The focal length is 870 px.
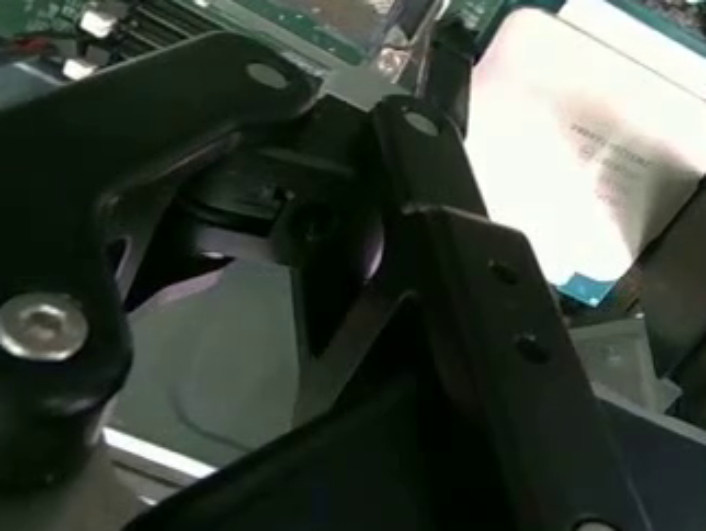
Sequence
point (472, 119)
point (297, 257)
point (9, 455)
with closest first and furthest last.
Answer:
1. point (9, 455)
2. point (297, 257)
3. point (472, 119)

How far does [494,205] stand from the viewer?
0.476ft

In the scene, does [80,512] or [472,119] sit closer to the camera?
[80,512]

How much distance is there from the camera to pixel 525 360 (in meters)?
0.079

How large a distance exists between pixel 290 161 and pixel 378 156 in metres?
0.011

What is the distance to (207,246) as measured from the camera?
0.109 m

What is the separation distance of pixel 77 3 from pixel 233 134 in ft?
0.812

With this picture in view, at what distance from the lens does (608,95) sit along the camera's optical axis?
136 mm

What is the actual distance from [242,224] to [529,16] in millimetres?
58

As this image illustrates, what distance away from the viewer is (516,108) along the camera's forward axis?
5.43 inches

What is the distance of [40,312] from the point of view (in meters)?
0.071

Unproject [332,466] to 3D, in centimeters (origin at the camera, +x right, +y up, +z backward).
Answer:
(-0.1, -1.6, -7.2)

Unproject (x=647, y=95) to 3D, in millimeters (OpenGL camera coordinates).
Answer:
(48, 28, -136)

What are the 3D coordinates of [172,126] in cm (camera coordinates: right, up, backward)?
(-1.9, 1.5, -9.6)

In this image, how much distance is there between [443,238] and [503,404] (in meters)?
0.023

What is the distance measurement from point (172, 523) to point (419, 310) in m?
0.033

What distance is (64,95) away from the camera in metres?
0.094

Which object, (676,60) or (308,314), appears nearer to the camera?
(308,314)

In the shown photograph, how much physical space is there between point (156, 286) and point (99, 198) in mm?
26

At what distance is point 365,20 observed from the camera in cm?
30.5

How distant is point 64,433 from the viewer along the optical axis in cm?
6.8

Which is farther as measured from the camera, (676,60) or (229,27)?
(229,27)

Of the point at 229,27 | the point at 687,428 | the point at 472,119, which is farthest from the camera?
the point at 229,27
